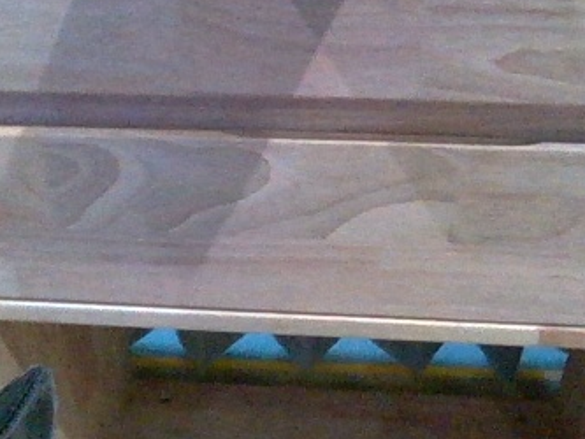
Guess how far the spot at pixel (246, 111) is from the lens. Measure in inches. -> Roughly 17 inches.
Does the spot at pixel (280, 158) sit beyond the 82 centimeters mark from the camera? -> No.
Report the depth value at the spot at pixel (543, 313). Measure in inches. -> 20 inches or so.
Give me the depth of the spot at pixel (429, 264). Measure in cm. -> The depth is 48 centimeters.
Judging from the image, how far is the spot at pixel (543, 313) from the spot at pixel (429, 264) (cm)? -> 9 centimeters
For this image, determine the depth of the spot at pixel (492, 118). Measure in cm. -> Its depth is about 42 centimeters.
